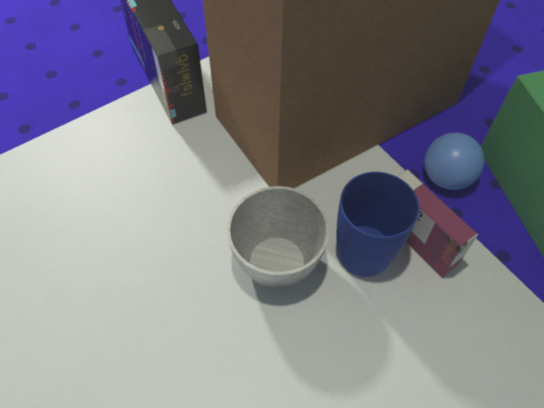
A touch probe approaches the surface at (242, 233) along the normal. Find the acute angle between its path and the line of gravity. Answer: 74°
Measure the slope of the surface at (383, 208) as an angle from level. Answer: 85°
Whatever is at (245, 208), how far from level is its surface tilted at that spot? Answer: 83°
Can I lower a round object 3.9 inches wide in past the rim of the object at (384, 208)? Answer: no
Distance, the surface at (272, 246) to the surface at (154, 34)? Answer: 7.1 inches
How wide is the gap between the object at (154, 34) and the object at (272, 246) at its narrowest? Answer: 4.7 inches
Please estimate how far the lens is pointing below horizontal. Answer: 57°
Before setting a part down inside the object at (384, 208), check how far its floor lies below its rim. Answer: 2.4 inches
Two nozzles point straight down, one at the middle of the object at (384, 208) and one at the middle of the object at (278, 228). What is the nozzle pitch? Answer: 2.5 inches
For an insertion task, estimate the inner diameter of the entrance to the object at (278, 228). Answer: 2.4 inches
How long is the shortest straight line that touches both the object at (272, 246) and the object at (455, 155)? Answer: 4.0 inches
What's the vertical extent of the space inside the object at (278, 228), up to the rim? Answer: 1.8 inches
